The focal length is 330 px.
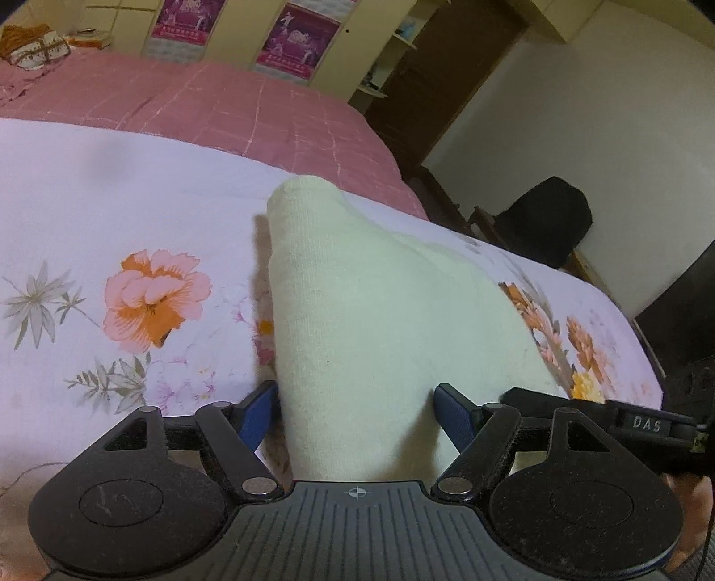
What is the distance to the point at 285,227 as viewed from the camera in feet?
0.548

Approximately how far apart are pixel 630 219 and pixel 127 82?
2.796m

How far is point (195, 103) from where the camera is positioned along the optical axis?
2.653ft

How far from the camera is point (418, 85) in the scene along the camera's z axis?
2.444 metres

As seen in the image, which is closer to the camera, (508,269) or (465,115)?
(508,269)

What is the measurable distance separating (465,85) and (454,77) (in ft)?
0.503

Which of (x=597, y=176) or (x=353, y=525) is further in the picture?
(x=597, y=176)

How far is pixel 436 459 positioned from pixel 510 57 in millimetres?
3645

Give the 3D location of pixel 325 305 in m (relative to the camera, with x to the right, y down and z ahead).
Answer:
(-0.014, -0.004, 0.142)

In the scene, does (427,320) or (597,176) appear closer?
(427,320)

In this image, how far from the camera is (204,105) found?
0.823m

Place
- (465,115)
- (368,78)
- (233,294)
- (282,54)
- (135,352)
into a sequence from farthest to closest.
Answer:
(465,115) > (368,78) > (282,54) > (233,294) > (135,352)

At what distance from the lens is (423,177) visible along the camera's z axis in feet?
10.464

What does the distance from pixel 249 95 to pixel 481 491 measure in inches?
54.45

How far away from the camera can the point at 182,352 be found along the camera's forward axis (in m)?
0.137

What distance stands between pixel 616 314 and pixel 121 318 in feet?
3.015

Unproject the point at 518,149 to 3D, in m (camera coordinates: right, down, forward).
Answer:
(1.352, -1.392, 2.351)

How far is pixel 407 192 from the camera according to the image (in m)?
1.132

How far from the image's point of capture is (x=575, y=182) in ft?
6.425

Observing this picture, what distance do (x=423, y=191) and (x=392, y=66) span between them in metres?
1.227

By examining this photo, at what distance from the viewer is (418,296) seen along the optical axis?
0.184 meters

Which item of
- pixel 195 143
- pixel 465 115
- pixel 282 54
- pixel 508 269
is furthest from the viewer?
pixel 465 115

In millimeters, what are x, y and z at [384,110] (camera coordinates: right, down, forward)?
(240, -1825, 2589)
